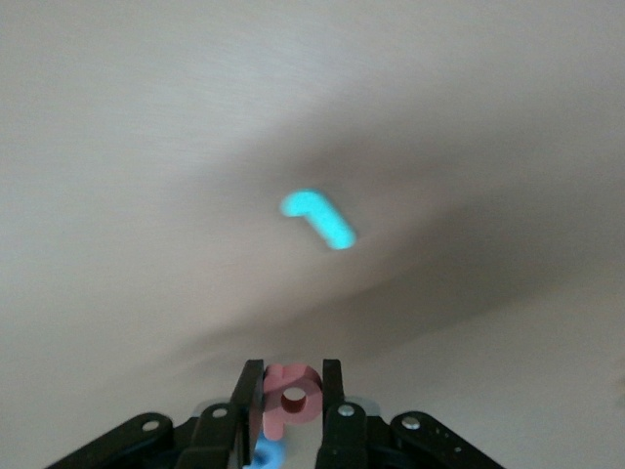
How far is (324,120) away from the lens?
6.30 inches

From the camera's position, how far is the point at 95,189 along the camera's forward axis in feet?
0.556

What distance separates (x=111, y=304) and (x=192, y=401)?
0.066m

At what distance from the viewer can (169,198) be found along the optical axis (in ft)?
0.558

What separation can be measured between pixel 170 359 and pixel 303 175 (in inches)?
4.56

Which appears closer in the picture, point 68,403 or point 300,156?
point 300,156

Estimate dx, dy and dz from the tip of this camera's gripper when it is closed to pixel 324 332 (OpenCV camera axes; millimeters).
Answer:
(15, -16, 23)

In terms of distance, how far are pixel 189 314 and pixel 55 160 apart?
92 millimetres

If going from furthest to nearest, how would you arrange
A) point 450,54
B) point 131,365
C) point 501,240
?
point 131,365, point 501,240, point 450,54

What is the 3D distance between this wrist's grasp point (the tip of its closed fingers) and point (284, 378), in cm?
1.0

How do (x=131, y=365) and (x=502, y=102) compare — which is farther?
(x=131, y=365)

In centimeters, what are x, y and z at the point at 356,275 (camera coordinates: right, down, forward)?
(2.0, 1.7, 17.9)

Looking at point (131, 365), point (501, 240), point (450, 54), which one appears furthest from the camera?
point (131, 365)

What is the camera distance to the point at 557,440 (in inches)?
7.99

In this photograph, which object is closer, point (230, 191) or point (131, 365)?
point (230, 191)

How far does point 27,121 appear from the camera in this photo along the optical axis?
16.2 centimetres

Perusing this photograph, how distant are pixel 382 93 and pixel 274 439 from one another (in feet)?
0.505

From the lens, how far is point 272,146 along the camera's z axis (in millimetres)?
163

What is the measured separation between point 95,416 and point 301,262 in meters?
0.144

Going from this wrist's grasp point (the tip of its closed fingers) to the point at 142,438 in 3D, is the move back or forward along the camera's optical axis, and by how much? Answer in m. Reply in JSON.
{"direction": "back", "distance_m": 0.062}

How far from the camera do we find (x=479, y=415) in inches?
7.85

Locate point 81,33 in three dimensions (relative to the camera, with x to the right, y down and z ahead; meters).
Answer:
(-0.095, -0.083, 0.152)

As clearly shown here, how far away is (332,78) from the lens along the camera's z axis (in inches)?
6.12

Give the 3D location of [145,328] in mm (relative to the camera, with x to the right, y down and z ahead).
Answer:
(-85, 45, 188)

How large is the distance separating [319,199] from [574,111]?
0.113 meters

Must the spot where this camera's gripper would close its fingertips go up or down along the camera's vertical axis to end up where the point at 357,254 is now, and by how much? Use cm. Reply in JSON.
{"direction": "up", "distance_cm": 5.5}

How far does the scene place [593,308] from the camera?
0.182m
